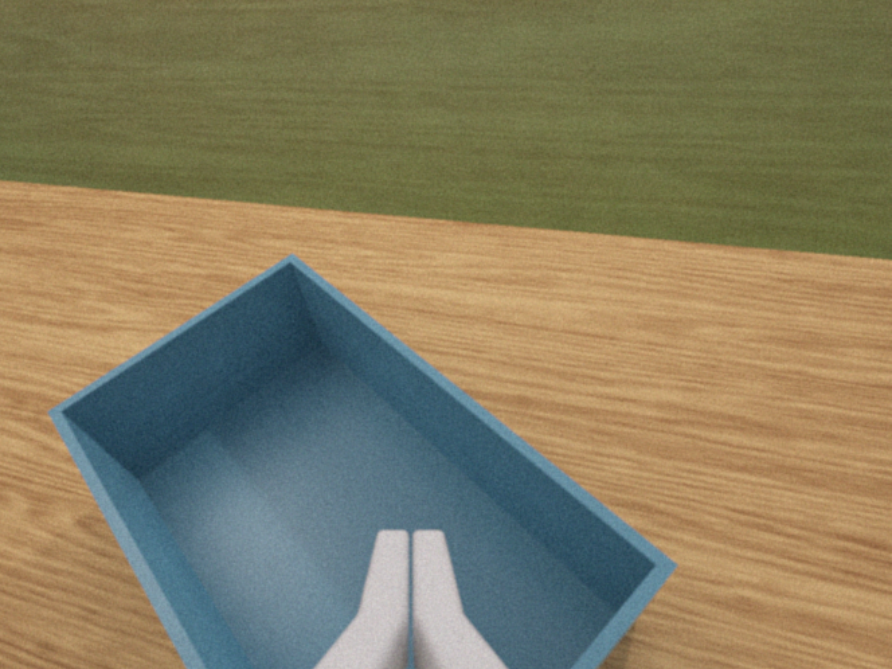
<question>Please estimate the fingertips' distance from the bin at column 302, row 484. (Unit: cm)</question>
<answer>15.2 centimeters.</answer>
<question>wrist camera vertical offset from the gripper's centerline to the surface at column 118, row 305
(Unit: cm)</question>
<answer>Up 1.8 centimeters.</answer>
<question>In the wrist camera, up or down from the end effector centerline, how far is the surface at column 653, row 349? (Unit: cm)</question>
<answer>Up 0.6 centimeters.</answer>
<question>Tell me which way, left or right, the TCP should go for the surface at column 653, row 349.</question>
<answer>Right.</answer>
